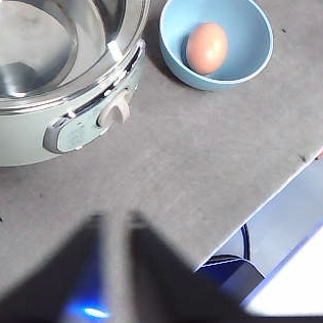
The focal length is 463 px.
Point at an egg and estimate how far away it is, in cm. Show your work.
Location: (208, 46)
Edges: (186, 49), (227, 49)
Size in pixels = 227 − 186 = 41 px
Actual size ≈ 4.3 cm
Depth = focal length × actual size / size in pixels = 463 × 4.3 / 41 = 48.6 cm
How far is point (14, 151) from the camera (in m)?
0.383
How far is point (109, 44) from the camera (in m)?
0.373
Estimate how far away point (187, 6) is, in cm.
50.3
